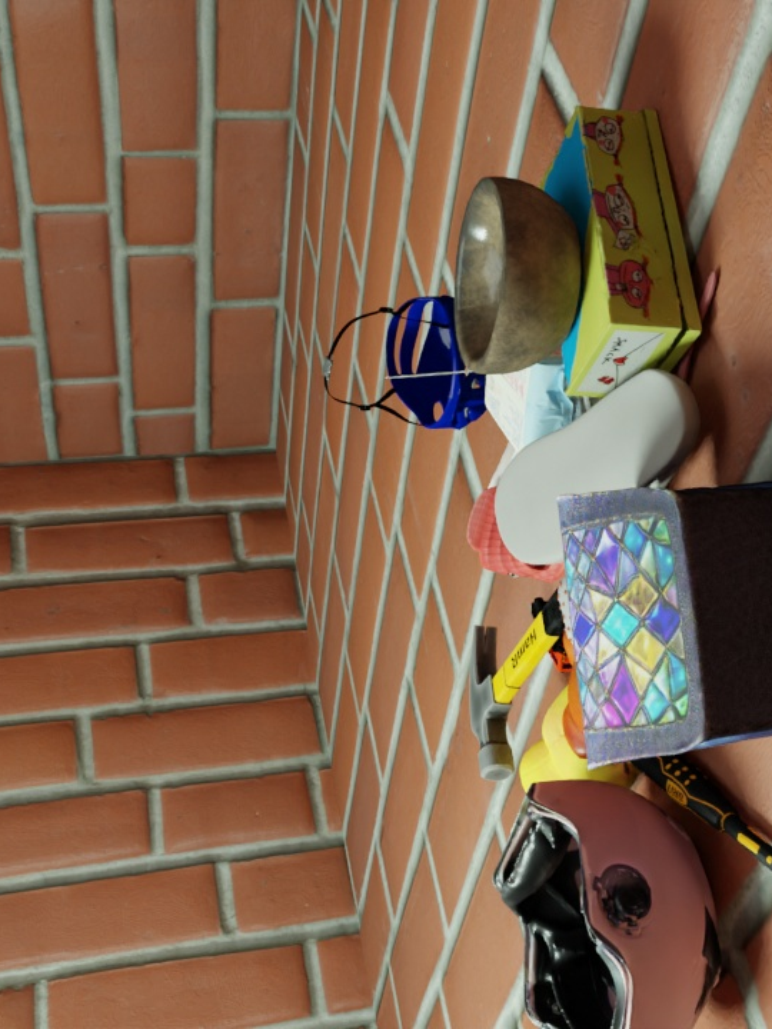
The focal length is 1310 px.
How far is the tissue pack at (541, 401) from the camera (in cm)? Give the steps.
Edges: (485, 407), (566, 367)
Physical span ≈ 8.8 cm
Span in the image = √((566 − 485)² + (407 − 367)²) = 90 px
Distance from the camera = focal length × physical span / span in the image = 1310 × 8.8 / 90 = 128.1 cm
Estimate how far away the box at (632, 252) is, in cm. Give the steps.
Edges: (581, 105), (609, 393)
Physical span ≈ 24.2 cm
Span in the image = √((609 − 581)² + (393 − 105)²) = 289 px
Distance from the camera = focal length × physical span / span in the image = 1310 × 24.2 / 289 = 109.7 cm
